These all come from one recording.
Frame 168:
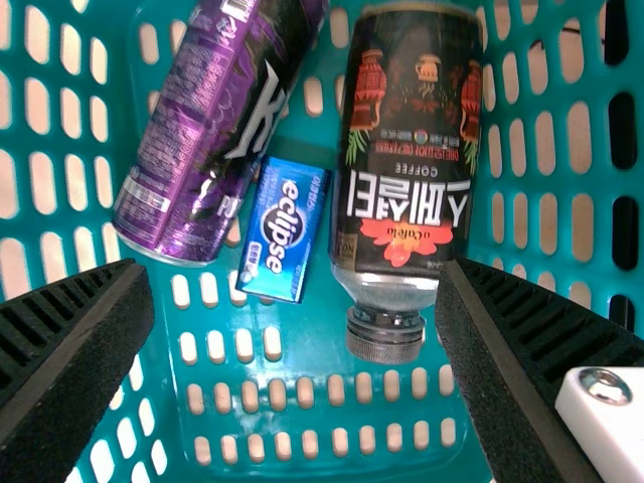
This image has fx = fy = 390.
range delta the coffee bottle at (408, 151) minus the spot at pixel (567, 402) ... 0.104 m
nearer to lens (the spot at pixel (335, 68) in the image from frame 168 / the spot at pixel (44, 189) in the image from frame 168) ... the spot at pixel (44, 189) in the image from frame 168
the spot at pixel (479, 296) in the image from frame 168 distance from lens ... 0.097 m
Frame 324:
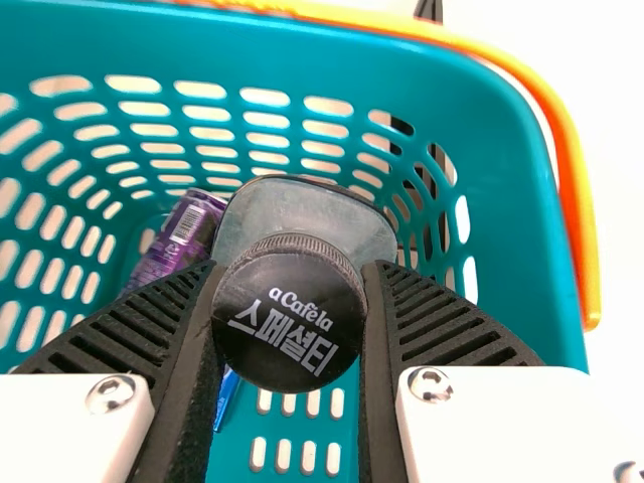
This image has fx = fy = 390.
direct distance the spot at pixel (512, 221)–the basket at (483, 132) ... 0.043 m
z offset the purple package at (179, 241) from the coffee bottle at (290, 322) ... 0.159 m
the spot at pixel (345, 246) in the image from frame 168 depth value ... 0.178 m
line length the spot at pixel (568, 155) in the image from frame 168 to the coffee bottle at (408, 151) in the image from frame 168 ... 0.061 m
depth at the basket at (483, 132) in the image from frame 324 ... 0.162 m
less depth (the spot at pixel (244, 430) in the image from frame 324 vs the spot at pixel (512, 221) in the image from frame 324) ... the spot at pixel (512, 221) in the image from frame 324
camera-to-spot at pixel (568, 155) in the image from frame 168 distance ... 0.150 m
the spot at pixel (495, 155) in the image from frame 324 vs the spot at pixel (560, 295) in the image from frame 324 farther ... the spot at pixel (495, 155) in the image from frame 324
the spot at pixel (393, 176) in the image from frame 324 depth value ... 0.235 m
